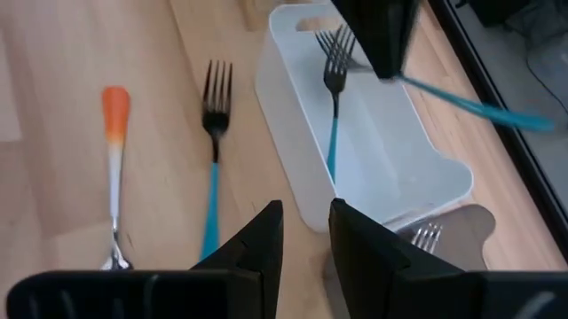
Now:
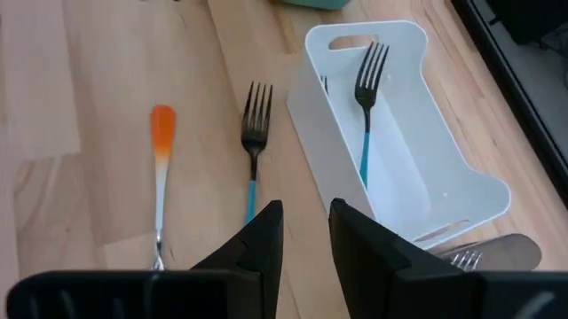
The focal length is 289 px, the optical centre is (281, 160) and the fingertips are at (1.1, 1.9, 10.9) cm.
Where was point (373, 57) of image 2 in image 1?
[342, 40]
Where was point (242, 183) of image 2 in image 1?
[204, 166]
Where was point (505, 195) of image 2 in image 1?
[468, 178]
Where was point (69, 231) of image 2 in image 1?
[14, 224]
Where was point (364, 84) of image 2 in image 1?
[333, 68]
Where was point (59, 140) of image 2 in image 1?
out of view
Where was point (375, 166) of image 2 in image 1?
[344, 151]
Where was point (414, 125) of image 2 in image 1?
[383, 109]
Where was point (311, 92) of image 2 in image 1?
[277, 75]
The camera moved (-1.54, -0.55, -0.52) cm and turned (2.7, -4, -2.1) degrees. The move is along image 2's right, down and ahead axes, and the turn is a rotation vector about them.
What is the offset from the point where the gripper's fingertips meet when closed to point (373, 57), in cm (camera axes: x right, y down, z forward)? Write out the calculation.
Match in image 1: (342, 40)
Lens distortion: small
Corrected for the turn = (342, 40) rotated by (-2.7, 4, 2.1) degrees = (366, 56)
Shift in x = 366 - 373 = -7 px, too small to triangulate
Depth by eye ≈ 29.3 cm
Right of the camera ≈ 9.4 cm
Down from the camera ≈ -10.6 cm
From the fingertips = (right, down, depth) - fingertips = (9.4, -10.6, 29.3) - (1.1, 1.9, 10.9) = (8.3, -12.5, 18.4) cm
Between the fingers? no
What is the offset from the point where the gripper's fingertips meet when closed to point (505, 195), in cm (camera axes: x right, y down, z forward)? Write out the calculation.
Match in image 1: (468, 178)
Lens distortion: small
Corrected for the turn = (468, 178) rotated by (-2.7, 4, 2.1) degrees = (498, 201)
Shift in x = 498 - 505 = -7 px, too small to triangulate
Depth by eye ≈ 24.3 cm
Right of the camera ≈ 19.1 cm
Down from the camera ≈ 2.9 cm
From the fingertips = (right, down, depth) - fingertips = (19.1, 2.9, 24.3) - (1.1, 1.9, 10.9) = (18.0, 1.0, 13.4) cm
Between the fingers? no
